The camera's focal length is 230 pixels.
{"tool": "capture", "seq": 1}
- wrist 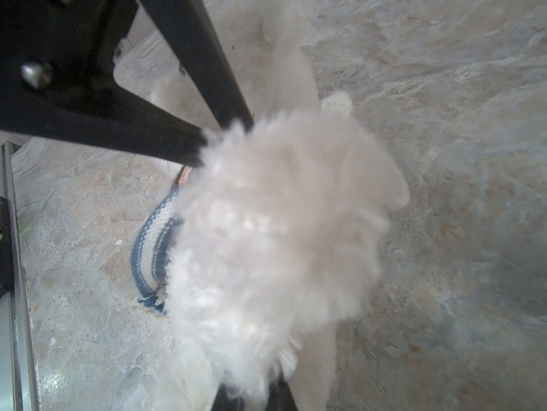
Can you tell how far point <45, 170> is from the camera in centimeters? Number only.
36.6

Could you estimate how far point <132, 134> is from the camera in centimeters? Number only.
6.6

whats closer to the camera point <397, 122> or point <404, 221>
point <404, 221>

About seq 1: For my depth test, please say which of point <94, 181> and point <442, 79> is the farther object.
point <94, 181>

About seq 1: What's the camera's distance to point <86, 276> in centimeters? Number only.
23.4

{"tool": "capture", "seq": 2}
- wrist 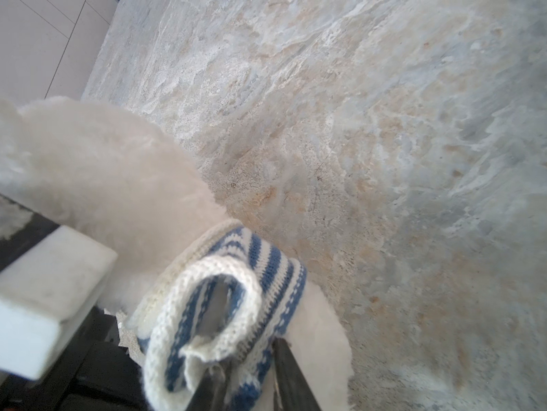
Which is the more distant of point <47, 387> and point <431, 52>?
point <431, 52>

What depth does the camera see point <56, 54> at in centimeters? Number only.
50.9

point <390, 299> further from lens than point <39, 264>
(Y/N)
Y

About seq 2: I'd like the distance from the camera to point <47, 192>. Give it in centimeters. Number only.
7.2

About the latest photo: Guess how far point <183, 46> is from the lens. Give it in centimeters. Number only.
36.2

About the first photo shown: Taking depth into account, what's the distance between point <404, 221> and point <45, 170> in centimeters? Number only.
53.6

